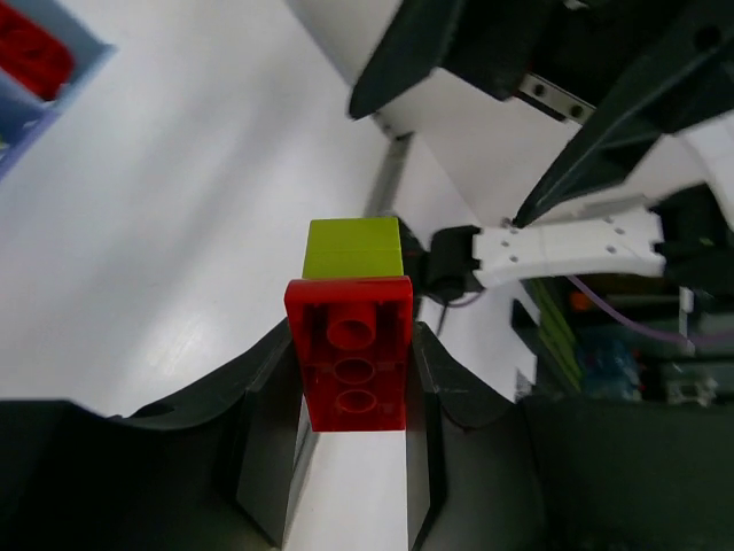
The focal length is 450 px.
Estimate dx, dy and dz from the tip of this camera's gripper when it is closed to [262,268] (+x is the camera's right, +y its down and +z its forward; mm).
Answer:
(-107, -29, 337)

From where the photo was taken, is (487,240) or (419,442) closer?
(419,442)

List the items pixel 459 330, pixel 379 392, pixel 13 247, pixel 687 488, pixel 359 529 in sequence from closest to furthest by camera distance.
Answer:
pixel 687 488 → pixel 379 392 → pixel 13 247 → pixel 359 529 → pixel 459 330

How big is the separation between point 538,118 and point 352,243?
67.0cm

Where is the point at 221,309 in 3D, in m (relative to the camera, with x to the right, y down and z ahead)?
(-0.142, 0.029, 0.440)

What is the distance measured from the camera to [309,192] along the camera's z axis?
1.854 ft

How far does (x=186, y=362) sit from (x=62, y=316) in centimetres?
10.6

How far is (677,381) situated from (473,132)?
15.931 ft

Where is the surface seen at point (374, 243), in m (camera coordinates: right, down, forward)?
(0.002, -0.011, 0.145)

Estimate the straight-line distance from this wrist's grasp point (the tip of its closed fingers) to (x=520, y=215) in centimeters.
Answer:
7.6

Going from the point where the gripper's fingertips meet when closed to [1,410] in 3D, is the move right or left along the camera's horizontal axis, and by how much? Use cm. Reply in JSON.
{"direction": "left", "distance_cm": 2.3}

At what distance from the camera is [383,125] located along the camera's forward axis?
30.04 inches

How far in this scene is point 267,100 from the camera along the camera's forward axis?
0.535 metres

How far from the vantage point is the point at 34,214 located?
0.330 meters

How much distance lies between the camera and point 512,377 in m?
0.948

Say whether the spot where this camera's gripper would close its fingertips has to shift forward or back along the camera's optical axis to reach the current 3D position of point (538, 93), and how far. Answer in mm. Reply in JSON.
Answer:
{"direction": "forward", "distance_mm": 70}

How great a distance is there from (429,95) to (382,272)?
0.659 m

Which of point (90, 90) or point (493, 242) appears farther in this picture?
point (493, 242)

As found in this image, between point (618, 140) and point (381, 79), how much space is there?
97mm

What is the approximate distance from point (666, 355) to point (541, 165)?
14.448 ft

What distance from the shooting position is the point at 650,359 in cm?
437.6

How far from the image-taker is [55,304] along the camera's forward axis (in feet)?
1.084

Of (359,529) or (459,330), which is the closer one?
(359,529)

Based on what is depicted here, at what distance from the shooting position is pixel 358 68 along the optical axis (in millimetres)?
701

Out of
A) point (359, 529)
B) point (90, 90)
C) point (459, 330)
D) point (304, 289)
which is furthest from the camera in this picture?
point (459, 330)

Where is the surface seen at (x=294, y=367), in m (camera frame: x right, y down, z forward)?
(-0.019, 0.024, 0.120)

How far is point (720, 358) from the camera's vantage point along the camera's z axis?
413.3 cm
